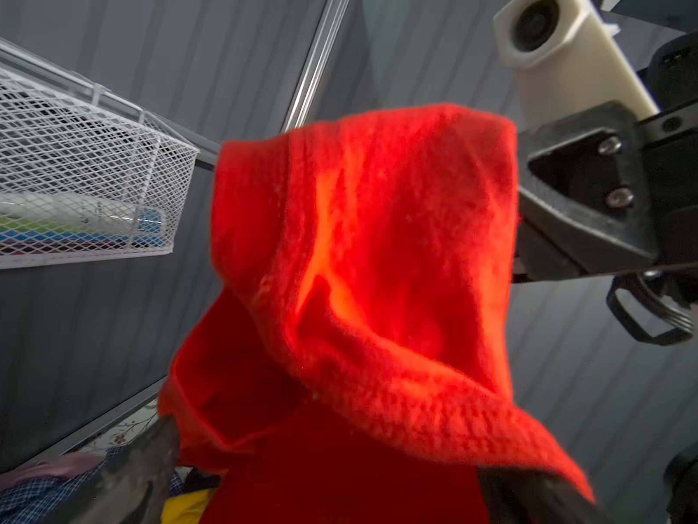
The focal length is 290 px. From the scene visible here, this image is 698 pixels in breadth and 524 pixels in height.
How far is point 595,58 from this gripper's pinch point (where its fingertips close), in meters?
0.199

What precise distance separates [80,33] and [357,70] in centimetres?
50.6

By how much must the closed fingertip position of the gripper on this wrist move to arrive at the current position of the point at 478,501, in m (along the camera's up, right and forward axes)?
(-0.015, 0.047, -0.004)

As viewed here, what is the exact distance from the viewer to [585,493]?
0.069 metres

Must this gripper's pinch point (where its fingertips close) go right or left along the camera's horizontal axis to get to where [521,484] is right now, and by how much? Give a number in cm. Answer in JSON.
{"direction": "right", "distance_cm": 5.0}

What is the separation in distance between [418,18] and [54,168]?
26.34 inches

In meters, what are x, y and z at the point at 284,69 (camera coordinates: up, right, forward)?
(0.349, -0.127, 0.560)

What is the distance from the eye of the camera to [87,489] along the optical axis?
0.060 m

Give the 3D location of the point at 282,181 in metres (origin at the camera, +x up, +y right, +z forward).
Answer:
(0.022, -0.019, 0.083)

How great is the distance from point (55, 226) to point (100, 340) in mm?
281

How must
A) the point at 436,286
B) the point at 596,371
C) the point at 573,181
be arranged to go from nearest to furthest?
the point at 436,286 < the point at 573,181 < the point at 596,371

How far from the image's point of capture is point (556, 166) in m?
0.139

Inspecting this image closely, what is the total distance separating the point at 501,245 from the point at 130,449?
11.4 centimetres

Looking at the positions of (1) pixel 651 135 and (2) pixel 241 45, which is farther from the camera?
(2) pixel 241 45

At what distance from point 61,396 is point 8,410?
0.065 m

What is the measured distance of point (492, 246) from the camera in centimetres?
8.7

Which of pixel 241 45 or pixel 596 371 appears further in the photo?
pixel 596 371

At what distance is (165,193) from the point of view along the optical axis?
0.280 m

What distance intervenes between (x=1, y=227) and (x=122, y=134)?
0.332 feet

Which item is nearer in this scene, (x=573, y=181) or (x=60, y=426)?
(x=573, y=181)

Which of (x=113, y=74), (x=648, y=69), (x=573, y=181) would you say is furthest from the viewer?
(x=113, y=74)

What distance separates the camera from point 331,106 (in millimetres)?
653

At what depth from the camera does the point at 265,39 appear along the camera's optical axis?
47.7 centimetres

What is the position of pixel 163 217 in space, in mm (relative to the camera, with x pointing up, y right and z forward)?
(43, -196, 292)

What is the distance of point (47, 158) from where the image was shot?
0.659ft

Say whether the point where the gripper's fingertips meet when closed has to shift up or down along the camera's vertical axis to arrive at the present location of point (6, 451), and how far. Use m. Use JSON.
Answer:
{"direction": "down", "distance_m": 0.182}

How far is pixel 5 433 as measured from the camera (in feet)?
1.097
